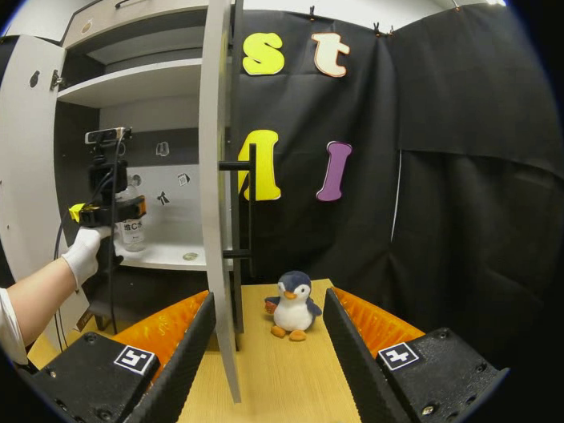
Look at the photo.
Operator: Report the depth value at point (400, 329).
Robot: 0.092 m
Operator: From this vantage point, how far off is point (302, 155)?
Robot: 1.003 m
Operator: Estimate the distance from the camera to point (104, 305).
Robot: 0.474 m
Operator: Need depth of point (183, 323) from the camera.
Robot: 0.108 m
Operator: does point (367, 363) exceed 0.03 m in distance from the camera
Robot: yes
